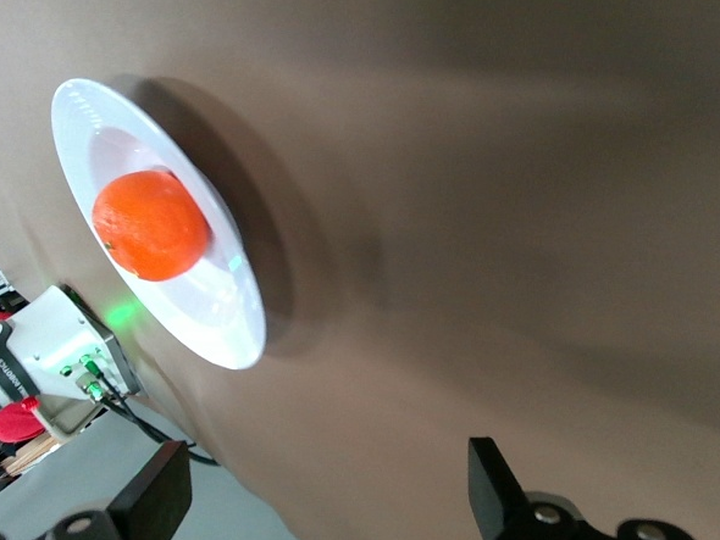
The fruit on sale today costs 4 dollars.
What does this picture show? A tabletop scene seen from a gripper's camera, with an orange fruit on a white dish and some equipment with cables at the lower left.
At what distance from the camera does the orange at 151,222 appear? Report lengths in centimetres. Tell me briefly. The orange at 151,222 has a depth from the camera of 28.2 centimeters.
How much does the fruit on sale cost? It costs 4 dollars.
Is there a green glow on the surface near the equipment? Yes, a green glow shows on the surface there.
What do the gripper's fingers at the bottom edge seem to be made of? They seem to be made of black plastic or dark-coated metal.
